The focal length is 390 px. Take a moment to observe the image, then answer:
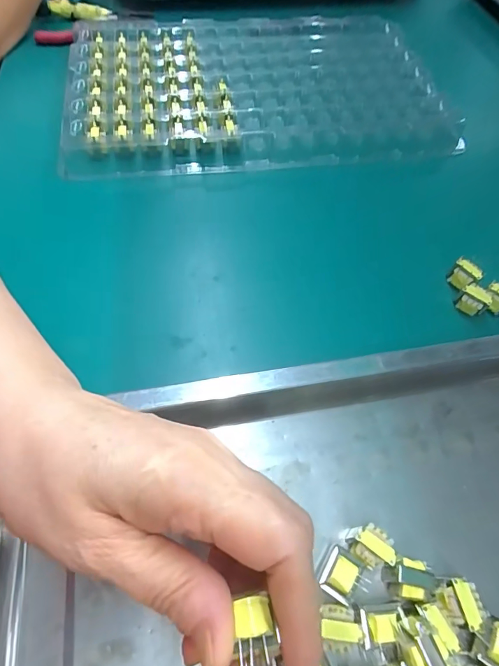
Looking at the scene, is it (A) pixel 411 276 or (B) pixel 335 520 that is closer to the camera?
(B) pixel 335 520

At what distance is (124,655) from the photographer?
0.172m

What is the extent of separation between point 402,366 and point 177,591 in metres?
0.163

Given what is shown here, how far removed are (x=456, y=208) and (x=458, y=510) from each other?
0.922ft

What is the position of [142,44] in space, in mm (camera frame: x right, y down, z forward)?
(-110, -296, 404)

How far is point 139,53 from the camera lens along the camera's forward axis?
0.393 m

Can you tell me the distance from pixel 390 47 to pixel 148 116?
0.865ft

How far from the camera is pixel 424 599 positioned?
0.575ft

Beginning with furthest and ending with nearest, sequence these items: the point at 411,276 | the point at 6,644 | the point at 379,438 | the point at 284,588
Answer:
the point at 411,276, the point at 379,438, the point at 6,644, the point at 284,588

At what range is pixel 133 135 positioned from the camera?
1.061 ft

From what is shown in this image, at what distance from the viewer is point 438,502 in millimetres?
209

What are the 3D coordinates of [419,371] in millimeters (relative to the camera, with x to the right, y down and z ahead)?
(98, 22, 228)

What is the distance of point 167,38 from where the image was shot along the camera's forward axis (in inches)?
16.17

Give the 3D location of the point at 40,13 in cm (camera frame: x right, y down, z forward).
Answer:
(-24.2, -36.9, 45.5)

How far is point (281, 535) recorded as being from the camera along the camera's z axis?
11.8 centimetres

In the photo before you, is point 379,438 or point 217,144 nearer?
point 379,438

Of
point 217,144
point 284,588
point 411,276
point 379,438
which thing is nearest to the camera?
point 284,588

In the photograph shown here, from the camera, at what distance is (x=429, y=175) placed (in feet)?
1.195

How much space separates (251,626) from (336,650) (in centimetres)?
7.4

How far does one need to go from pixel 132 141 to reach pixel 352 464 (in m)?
0.294

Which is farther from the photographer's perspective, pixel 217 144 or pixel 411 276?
pixel 411 276

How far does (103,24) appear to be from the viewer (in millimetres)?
417

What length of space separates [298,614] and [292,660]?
0.013 metres
